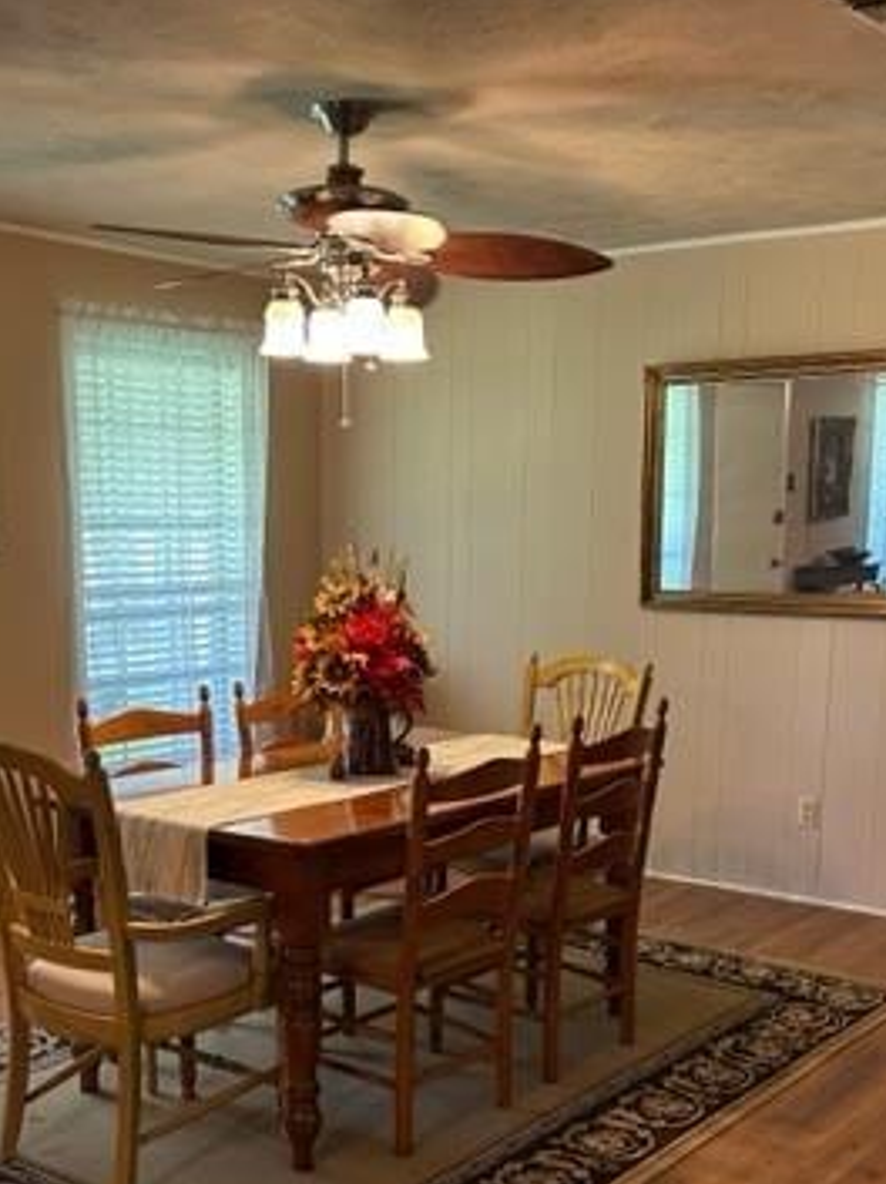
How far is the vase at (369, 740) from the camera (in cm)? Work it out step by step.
Opposite edges: (366, 701), (366, 778)
True size ≈ 19.9 cm
Size in the image = 778 − 701 = 77 px
Focal length ≈ 1490 px
Depth = focal length × true size ÷ size in the image = 1490 × 19.9 ÷ 77 = 385.1 cm
